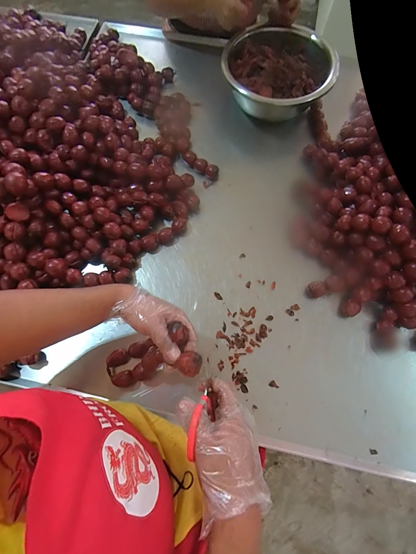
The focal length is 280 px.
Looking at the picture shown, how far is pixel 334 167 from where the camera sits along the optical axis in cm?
67.9

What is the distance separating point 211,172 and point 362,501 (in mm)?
1451

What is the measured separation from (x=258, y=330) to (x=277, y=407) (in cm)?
15.3

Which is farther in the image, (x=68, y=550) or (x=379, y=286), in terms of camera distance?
(x=379, y=286)

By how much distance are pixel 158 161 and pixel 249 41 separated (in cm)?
39.1

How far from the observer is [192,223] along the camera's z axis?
2.269ft

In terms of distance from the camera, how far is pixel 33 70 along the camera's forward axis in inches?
23.83

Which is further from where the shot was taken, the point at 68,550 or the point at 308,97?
the point at 308,97

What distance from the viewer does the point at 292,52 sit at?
0.77 meters

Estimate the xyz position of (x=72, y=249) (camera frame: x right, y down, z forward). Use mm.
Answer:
(-300, -61, 622)

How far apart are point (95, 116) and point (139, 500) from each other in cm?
72.2

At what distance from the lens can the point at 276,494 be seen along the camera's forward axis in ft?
3.85

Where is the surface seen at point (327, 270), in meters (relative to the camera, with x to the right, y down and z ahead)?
(0.267, -0.014, 0.630)

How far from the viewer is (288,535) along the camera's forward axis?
1132mm

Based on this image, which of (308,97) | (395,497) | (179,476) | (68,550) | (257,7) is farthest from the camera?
(395,497)

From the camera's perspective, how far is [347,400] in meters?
0.56

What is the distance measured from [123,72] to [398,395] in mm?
1036

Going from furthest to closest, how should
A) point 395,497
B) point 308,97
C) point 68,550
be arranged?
point 395,497
point 308,97
point 68,550

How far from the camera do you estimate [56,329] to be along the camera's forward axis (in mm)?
428

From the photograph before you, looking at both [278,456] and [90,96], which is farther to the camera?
[278,456]

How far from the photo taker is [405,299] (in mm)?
560

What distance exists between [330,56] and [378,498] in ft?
5.31

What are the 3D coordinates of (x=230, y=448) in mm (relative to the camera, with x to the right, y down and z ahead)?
(29, 217, 356)
